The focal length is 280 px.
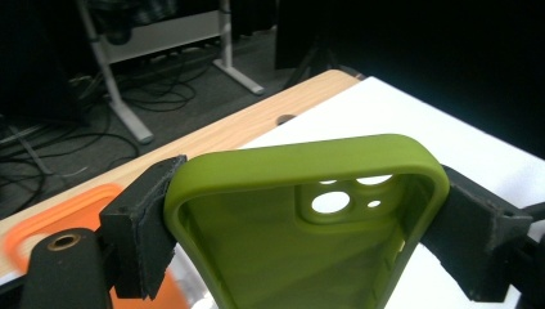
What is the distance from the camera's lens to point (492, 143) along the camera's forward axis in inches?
19.63

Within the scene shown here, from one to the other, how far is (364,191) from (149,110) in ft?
5.61

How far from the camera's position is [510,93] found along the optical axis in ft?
2.33

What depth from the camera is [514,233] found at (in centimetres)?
6.3

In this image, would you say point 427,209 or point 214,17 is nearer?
point 427,209

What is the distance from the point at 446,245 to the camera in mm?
77

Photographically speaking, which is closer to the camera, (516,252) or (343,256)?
(516,252)

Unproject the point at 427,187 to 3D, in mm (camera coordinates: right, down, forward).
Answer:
(42, 9, 75)

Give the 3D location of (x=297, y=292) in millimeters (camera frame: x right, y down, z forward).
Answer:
(11, 60, 121)

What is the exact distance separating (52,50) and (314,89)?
1.08 meters

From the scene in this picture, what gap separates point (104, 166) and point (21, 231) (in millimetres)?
1295

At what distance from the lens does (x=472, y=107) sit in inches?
31.83

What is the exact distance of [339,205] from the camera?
0.38 m

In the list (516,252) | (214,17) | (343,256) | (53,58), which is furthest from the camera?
(214,17)

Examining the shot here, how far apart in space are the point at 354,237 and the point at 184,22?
71.53 inches

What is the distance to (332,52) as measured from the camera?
1.64 m

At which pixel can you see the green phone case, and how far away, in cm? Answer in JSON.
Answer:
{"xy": [302, 218], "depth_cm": 8.7}

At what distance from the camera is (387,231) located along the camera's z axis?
9.2 centimetres
